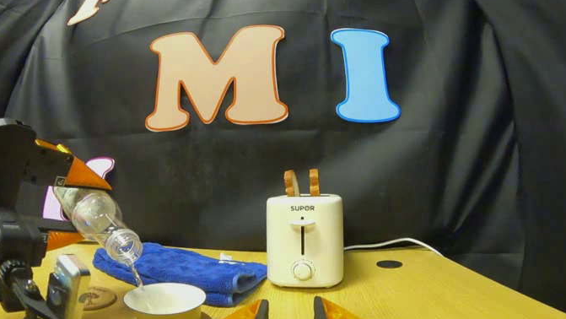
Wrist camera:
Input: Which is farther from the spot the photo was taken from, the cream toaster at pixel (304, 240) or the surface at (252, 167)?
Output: surface at (252, 167)
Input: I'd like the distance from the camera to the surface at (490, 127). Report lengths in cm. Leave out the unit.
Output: 54.1
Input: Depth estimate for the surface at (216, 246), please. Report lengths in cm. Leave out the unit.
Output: 69.1
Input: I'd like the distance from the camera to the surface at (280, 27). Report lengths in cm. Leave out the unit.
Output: 70.3
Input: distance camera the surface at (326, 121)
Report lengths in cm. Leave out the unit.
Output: 66.8
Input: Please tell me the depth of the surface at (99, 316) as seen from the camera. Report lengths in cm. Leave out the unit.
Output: 23.9
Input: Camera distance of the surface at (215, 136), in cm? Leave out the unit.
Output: 68.6
